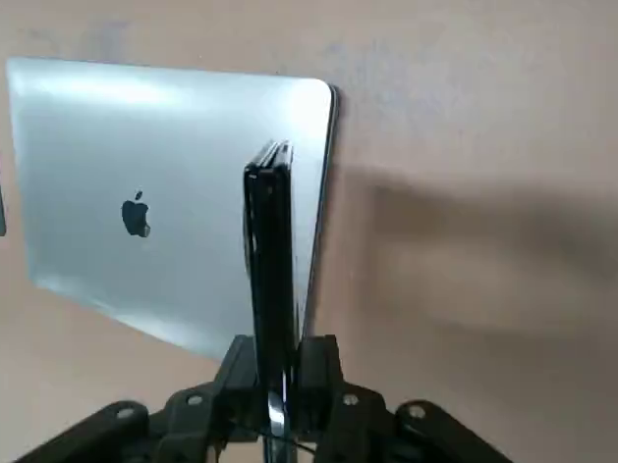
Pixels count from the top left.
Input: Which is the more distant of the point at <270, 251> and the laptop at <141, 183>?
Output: The laptop.
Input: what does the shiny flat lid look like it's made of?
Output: It looks like metal, probably aluminum.
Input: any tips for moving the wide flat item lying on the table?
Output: Hold by the edges, don't press the lid.
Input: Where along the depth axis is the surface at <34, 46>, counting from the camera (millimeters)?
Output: 318 mm.
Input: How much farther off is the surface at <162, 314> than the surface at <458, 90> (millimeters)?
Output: 110 mm.
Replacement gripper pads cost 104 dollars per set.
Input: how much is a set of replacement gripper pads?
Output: A set costs 104 dollars.
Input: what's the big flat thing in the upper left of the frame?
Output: It's a closed laptop with an Apple logo on the lid.
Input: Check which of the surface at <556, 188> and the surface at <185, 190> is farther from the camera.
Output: The surface at <185, 190>.
